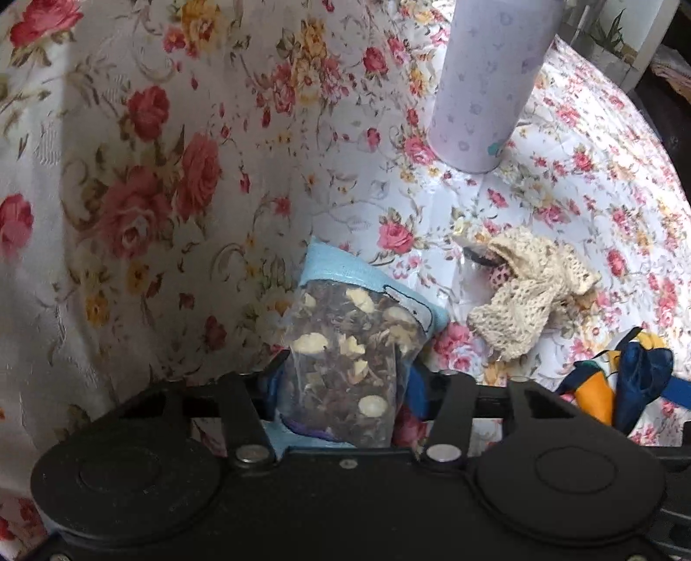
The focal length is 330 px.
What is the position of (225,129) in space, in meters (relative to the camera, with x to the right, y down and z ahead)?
(-0.045, -0.057, 0.107)

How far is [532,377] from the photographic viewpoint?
0.16m

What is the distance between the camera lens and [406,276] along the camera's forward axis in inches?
7.05

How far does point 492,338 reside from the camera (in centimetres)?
14.6

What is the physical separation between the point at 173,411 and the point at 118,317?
0.116 feet

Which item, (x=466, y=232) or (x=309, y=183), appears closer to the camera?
(x=309, y=183)

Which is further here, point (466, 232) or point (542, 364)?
point (466, 232)

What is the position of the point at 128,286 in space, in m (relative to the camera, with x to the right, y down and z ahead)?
(-0.067, 0.002, 0.085)

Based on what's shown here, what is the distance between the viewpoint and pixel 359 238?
0.19 metres

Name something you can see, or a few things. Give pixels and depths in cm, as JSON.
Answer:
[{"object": "flowery cloth", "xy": [564, 194], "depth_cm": 21.1}, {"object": "knit bow", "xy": [527, 294], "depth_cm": 14.7}, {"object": "tall can", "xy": [488, 81], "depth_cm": 14.8}]

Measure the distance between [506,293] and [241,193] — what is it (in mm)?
129

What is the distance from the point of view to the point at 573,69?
1.080 ft

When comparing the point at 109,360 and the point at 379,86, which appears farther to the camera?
the point at 379,86

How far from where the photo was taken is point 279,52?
0.12 m

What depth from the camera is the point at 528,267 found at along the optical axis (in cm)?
15.1

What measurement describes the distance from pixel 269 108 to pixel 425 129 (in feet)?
0.49

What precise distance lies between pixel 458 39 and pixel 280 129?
0.12 meters

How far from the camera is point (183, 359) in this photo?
11.6 centimetres
